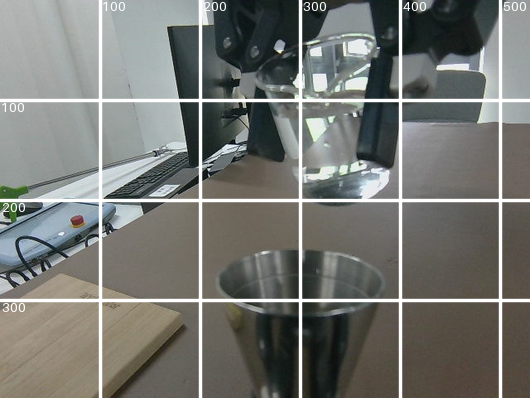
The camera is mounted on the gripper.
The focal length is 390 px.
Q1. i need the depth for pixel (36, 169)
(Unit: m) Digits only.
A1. 2.50

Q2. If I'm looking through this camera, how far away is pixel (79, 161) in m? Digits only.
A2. 2.55

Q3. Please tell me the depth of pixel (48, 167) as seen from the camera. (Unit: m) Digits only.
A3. 2.57

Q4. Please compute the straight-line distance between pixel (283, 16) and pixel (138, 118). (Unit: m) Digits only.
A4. 2.31

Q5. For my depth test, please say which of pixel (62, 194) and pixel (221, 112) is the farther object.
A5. pixel (62, 194)

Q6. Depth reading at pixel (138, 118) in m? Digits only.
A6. 2.31

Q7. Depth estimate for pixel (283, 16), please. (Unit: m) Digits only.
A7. 0.17

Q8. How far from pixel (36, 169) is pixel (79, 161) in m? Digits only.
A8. 0.27

